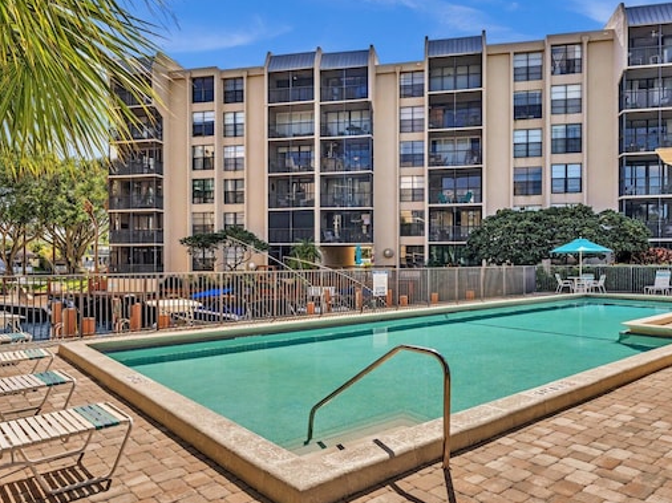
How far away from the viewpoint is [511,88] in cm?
3195

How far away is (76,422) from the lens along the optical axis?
3.63 m

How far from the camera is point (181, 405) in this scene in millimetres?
4881

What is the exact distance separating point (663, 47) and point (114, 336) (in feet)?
106

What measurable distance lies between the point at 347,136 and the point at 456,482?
31.4m

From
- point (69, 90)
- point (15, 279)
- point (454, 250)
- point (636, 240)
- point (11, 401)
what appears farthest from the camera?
point (454, 250)

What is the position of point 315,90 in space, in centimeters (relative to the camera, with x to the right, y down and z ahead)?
(-133, -1045, 3391)

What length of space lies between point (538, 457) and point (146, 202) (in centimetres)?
3479

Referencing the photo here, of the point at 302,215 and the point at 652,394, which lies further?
the point at 302,215

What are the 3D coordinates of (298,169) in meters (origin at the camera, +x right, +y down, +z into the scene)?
(-2.47, -5.38, 33.95)

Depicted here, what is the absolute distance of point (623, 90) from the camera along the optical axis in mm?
29554

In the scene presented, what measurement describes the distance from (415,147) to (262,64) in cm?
1183

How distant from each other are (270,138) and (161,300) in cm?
2479

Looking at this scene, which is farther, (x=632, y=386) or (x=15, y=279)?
(x=15, y=279)

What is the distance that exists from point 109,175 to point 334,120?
16.0m

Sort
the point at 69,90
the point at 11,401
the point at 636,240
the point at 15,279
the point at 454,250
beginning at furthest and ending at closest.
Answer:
the point at 454,250
the point at 636,240
the point at 15,279
the point at 11,401
the point at 69,90

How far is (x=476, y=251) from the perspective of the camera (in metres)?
25.3

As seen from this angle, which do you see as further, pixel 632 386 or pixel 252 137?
pixel 252 137

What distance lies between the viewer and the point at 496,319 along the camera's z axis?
1525 cm

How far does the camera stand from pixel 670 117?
29.7m

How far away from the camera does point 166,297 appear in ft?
36.7

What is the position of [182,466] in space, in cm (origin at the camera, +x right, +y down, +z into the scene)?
(-116, 164, 388)

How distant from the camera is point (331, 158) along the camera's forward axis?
33815 mm
